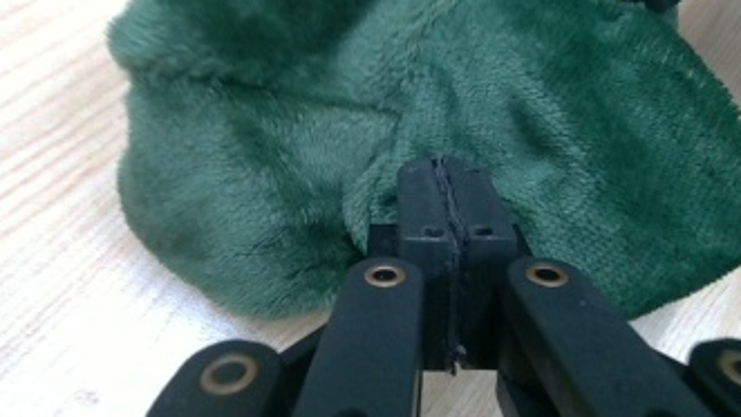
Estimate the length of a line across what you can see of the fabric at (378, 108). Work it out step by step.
Actual size ≈ 11.8 cm
Endpoints: (128, 108), (735, 108)
Size in the image = 735 - 128 = 607 px
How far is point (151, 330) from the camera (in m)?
0.129
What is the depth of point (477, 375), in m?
0.138
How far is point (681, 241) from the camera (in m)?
0.089
